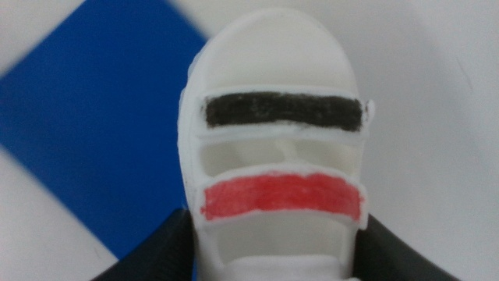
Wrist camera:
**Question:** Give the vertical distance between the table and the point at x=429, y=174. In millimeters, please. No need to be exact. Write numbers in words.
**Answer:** zero millimetres

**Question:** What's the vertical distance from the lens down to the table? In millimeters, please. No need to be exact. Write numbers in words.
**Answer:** one hundred seventy-seven millimetres

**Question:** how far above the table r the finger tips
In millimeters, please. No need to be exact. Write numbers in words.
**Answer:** sixty-six millimetres

